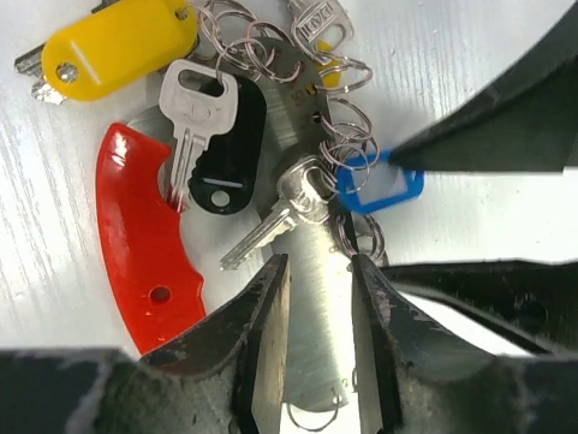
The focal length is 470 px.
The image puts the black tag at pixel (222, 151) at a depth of 16 cm.
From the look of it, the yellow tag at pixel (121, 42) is 14 cm from the camera.
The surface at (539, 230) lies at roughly 23 cm from the camera.
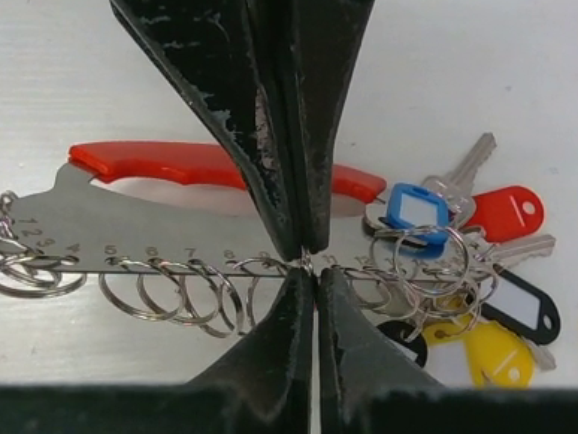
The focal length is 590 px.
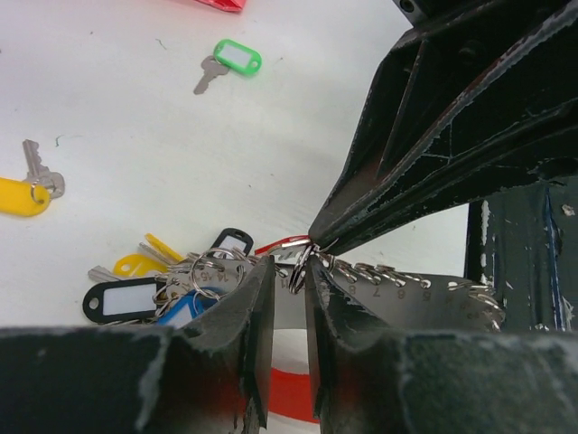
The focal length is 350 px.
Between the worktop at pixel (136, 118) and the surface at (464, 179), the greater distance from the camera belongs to the worktop at pixel (136, 118).
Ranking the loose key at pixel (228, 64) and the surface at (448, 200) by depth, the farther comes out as the loose key at pixel (228, 64).
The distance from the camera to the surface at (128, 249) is 21 cm.
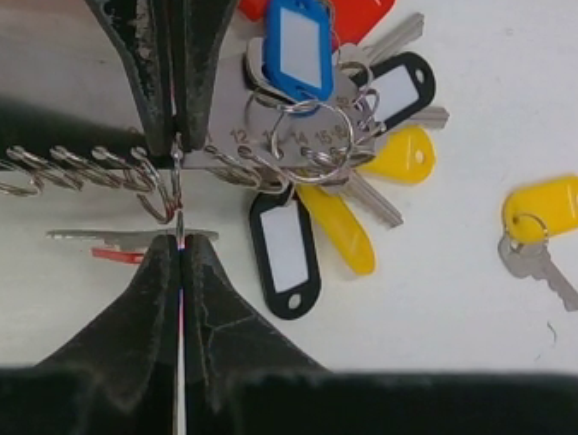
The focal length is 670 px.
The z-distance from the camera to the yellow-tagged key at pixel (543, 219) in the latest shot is 28 cm.
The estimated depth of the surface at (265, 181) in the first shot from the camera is 17 cm.
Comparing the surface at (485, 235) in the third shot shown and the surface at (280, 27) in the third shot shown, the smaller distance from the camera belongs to the surface at (485, 235) in the third shot shown.
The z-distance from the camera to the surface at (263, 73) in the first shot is 15 cm.
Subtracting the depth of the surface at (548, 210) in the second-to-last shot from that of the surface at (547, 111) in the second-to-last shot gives -23 cm.
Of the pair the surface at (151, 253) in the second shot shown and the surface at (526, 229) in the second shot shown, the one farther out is the surface at (526, 229) in the second shot shown.
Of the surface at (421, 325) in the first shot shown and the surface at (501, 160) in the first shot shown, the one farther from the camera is the surface at (501, 160) in the first shot shown.
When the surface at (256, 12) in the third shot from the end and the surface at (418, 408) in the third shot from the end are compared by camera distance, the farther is the surface at (256, 12) in the third shot from the end.
